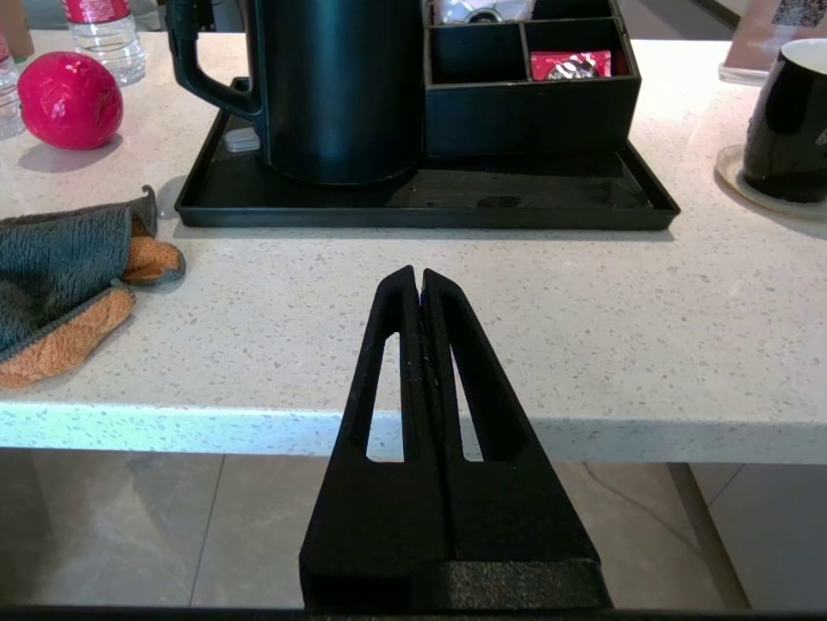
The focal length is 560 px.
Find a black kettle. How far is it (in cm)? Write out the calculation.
Pixel: (332, 100)
Edges: (191, 92), (422, 92)
Span in pixels = 422 - 191 = 231 px
Actual span ≈ 17.3 cm
Distance from the camera = focal length · actual span / span in pixels = 560 · 17.3 / 231 = 41.9 cm
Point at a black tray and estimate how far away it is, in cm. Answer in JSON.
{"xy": [581, 191], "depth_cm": 44.2}
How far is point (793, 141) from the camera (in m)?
0.406
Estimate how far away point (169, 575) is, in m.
1.085
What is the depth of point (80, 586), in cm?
107.1
